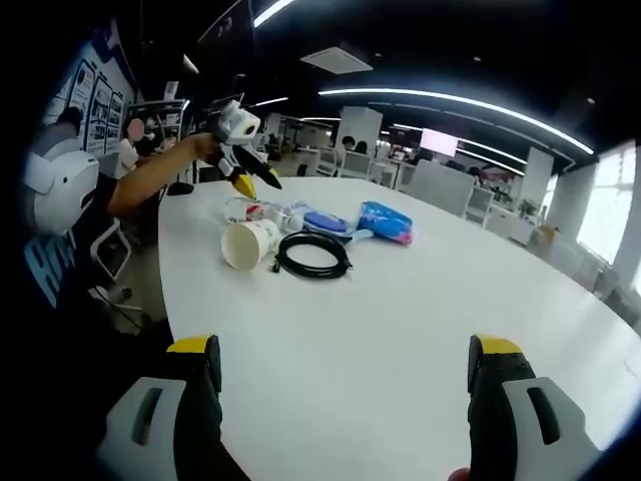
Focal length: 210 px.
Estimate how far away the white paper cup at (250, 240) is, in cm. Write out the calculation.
Real size ~ 6.5 cm
Endpoints: (248, 222), (254, 267)
Apparent size = sqrt((254 - 248)**2 + (267 - 222)**2) = 45 px
Distance from the camera = focal length * real size / apparent size = 210 * 6.5 / 45 = 30.3 cm
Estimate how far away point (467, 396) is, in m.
0.154
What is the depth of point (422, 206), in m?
0.991
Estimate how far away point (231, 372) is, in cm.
15.2
